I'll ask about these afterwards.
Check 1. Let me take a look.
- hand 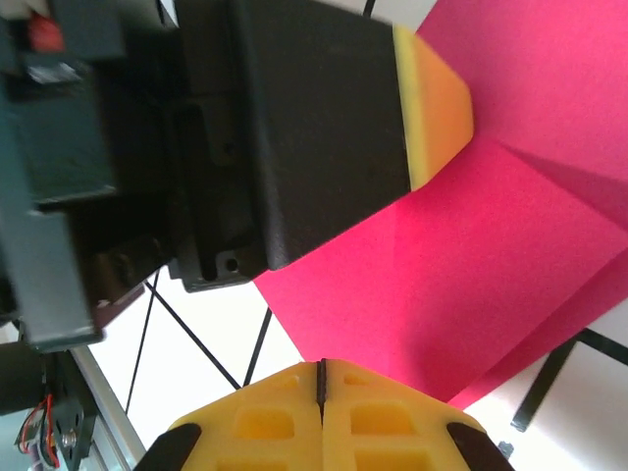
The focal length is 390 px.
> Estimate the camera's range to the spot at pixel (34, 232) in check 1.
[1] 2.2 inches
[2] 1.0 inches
[1]
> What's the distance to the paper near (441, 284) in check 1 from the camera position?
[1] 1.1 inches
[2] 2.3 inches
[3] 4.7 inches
[3]
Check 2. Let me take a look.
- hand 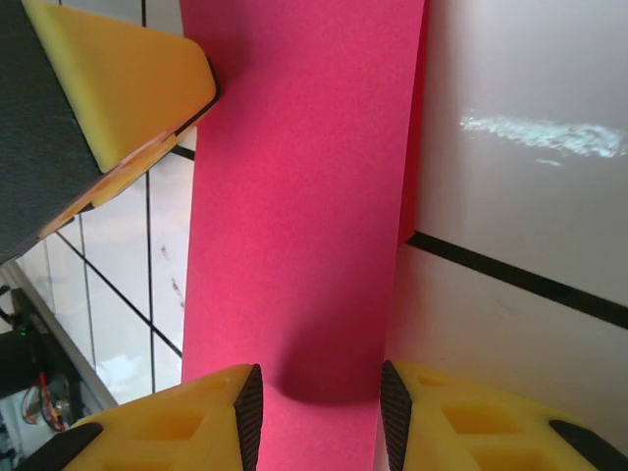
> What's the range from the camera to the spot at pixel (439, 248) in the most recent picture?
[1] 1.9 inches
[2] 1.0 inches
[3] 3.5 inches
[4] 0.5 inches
[3]
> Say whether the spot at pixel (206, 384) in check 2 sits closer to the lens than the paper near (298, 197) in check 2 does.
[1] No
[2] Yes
[2]
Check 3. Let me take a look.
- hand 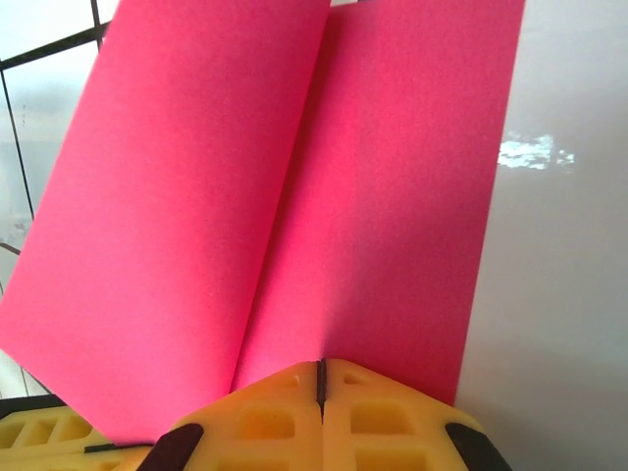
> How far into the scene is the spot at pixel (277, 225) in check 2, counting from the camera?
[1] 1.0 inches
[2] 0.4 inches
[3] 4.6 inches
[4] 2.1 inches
[3]
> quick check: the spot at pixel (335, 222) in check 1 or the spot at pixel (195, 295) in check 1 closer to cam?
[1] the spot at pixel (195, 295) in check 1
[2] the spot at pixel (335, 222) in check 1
[2]
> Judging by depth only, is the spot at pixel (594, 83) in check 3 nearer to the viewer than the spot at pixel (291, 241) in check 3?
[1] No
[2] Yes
[2]
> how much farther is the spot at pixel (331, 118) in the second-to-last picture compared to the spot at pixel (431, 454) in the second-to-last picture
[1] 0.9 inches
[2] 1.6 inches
[2]
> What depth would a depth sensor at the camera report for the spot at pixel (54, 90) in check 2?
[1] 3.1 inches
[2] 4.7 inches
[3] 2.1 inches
[1]
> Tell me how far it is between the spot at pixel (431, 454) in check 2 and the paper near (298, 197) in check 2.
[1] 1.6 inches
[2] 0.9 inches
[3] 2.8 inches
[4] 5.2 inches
[3]
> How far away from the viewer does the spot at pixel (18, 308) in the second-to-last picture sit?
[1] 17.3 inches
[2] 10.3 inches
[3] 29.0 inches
[1]
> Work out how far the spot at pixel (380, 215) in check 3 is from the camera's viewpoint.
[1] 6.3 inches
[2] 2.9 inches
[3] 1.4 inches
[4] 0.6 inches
[2]
